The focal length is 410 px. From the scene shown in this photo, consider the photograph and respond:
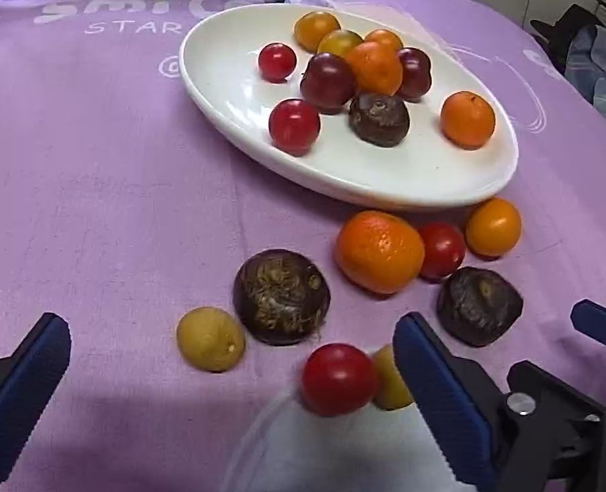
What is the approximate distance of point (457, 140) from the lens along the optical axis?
11.47 inches

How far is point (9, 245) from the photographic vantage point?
0.544ft

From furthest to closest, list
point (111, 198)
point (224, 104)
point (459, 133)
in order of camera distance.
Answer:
point (459, 133), point (224, 104), point (111, 198)

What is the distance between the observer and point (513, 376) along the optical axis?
0.159 m

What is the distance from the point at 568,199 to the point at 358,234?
0.788 feet

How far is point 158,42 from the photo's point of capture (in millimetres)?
295

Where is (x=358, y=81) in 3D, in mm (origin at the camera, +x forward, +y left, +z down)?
(278, -43, -117)

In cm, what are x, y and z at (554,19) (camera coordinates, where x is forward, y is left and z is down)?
(109.0, -93.1, -74.2)

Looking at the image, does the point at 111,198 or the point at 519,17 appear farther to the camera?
the point at 519,17

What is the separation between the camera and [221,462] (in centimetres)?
14.2

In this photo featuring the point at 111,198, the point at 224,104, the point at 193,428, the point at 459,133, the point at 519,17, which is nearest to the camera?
the point at 193,428

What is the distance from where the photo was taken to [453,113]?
28.3 centimetres

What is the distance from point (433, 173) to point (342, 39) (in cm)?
12.9

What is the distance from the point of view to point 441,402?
0.299 ft

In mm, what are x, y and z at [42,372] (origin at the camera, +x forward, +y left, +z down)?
(88, 66, 35)

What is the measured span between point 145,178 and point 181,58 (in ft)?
0.282

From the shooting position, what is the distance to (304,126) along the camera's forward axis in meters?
0.228

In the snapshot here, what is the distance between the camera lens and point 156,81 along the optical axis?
10.50 inches

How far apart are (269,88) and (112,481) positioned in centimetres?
26.6

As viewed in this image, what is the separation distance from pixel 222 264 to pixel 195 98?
0.094 m

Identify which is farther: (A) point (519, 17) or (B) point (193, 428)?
(A) point (519, 17)

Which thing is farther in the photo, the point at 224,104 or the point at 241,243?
the point at 224,104

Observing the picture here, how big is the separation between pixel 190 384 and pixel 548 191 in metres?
0.306
